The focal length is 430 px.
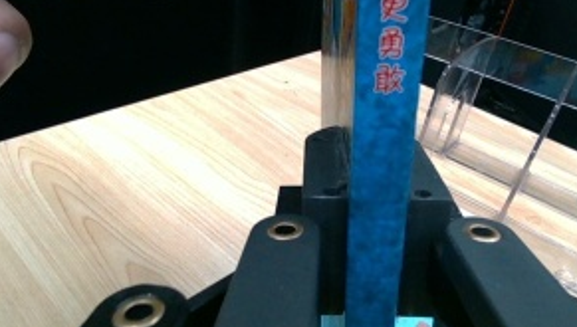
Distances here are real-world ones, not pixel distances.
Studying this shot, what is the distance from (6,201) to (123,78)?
871 mm

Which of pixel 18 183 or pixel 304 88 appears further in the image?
pixel 304 88

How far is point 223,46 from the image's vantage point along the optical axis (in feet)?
4.456

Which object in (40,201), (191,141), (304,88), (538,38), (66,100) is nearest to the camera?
(40,201)

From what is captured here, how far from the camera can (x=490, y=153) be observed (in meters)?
0.457

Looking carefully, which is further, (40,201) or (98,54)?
(98,54)

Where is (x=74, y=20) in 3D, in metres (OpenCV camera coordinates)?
(-0.471, -0.316, 0.973)

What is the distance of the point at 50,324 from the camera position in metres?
0.256

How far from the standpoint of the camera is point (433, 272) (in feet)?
0.260

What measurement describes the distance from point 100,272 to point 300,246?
25.6 centimetres

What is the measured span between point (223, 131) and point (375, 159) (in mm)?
388

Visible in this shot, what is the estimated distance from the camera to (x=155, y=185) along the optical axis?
0.364 meters

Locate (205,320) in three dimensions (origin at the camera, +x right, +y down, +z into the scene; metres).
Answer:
(-0.012, 0.023, 0.065)

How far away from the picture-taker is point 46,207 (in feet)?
1.088

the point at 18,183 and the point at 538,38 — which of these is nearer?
the point at 18,183

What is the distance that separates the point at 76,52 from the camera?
1.009 m

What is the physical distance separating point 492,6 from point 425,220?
81.68 inches

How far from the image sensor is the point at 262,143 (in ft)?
1.416

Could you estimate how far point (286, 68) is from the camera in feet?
1.943

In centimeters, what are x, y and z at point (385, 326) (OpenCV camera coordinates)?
(1.7, 2.9, 7.6)

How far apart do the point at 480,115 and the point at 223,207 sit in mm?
362

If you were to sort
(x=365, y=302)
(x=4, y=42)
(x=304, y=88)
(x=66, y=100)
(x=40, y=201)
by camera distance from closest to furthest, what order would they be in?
(x=365, y=302), (x=4, y=42), (x=40, y=201), (x=304, y=88), (x=66, y=100)

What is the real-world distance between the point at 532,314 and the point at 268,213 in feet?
0.982
